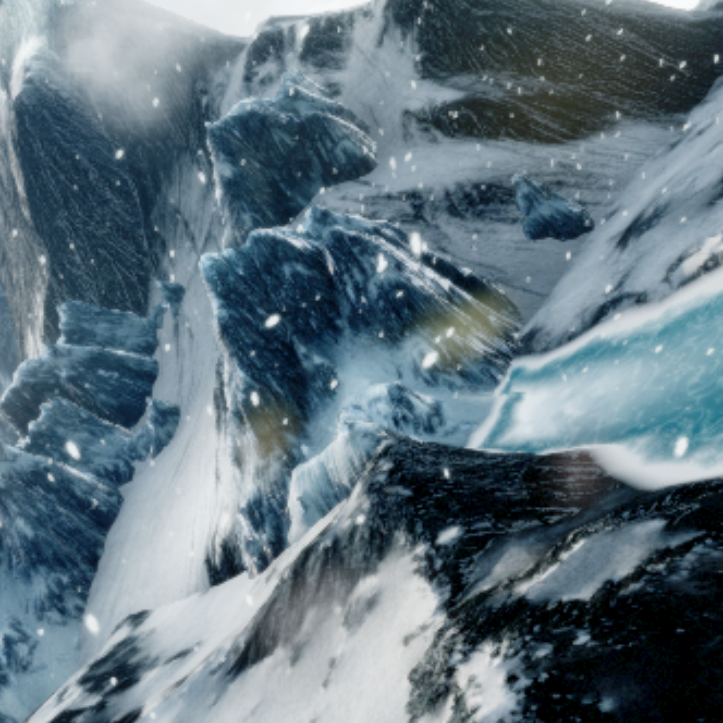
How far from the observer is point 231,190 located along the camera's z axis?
77.6ft

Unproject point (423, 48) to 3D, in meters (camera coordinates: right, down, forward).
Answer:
(2.22, -10.59, 25.55)

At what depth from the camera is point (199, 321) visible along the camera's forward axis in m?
29.4

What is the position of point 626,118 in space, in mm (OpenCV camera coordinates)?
(7750, -6948, 20963)

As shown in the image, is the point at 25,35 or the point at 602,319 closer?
the point at 602,319

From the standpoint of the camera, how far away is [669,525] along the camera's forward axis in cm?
453

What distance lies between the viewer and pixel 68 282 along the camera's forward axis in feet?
121

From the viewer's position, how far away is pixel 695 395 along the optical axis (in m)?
7.65

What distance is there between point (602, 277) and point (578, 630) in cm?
1027

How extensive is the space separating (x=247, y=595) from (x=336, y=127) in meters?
16.5

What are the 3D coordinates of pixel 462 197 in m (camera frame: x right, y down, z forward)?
(2.87, -4.47, 20.07)

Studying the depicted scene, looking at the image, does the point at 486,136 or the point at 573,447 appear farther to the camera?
the point at 486,136

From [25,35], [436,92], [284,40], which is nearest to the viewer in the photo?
[436,92]

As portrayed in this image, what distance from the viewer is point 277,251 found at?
58.5 feet

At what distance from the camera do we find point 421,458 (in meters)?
8.58

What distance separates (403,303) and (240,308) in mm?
4259

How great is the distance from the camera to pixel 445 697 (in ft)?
13.3

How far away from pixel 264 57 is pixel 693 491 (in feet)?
105

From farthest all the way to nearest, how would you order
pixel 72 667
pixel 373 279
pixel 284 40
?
1. pixel 284 40
2. pixel 72 667
3. pixel 373 279

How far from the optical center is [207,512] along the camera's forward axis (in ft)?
57.3

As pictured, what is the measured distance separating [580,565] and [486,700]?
55.9 inches

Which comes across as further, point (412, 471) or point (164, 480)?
point (164, 480)

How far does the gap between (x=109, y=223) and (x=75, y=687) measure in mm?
27541
